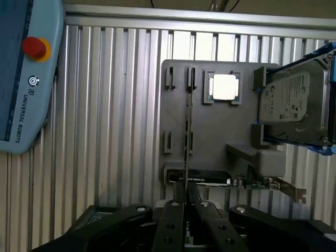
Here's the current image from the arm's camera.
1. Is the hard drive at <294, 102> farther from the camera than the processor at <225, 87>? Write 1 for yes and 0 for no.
0
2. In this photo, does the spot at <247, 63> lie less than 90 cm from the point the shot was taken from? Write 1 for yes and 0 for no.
1
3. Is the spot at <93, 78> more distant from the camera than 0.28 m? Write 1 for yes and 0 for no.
1
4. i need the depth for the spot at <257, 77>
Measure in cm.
34.5
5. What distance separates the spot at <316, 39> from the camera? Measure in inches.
14.5
